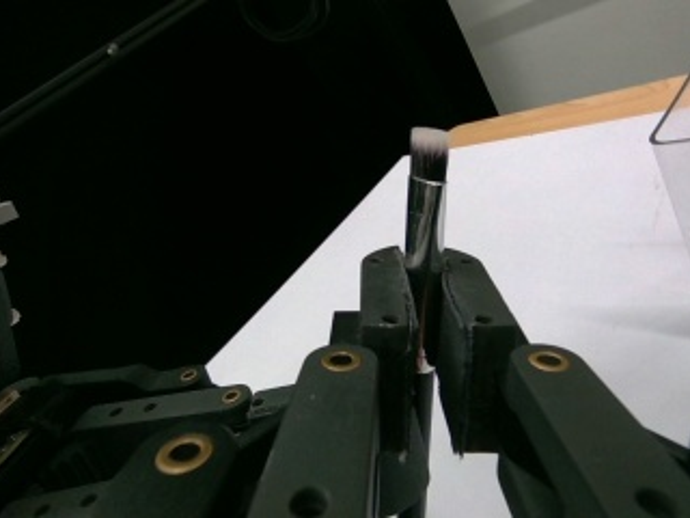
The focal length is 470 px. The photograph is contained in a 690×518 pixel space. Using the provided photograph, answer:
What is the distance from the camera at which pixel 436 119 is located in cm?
156.2

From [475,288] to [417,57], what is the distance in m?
1.53

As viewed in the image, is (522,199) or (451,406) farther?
(522,199)

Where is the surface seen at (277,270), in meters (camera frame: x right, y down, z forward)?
(-0.200, 0.036, 1.428)

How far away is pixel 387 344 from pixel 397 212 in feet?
1.44

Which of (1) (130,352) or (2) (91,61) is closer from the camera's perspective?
(2) (91,61)

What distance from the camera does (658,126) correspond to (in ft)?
0.58

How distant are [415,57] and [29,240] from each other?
1153mm

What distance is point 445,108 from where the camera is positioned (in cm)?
153.9

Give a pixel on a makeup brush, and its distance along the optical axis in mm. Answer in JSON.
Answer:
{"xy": [423, 206], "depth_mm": 90}

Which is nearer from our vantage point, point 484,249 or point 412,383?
point 412,383

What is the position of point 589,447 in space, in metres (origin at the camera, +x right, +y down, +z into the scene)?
(0.028, 0.022, 0.051)

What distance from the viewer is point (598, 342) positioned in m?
0.24

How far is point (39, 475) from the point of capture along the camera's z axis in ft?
0.40

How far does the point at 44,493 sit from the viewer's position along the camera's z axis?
121 mm

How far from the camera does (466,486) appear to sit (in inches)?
8.94

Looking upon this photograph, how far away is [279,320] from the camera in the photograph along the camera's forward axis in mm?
486

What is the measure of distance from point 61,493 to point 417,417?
0.08m
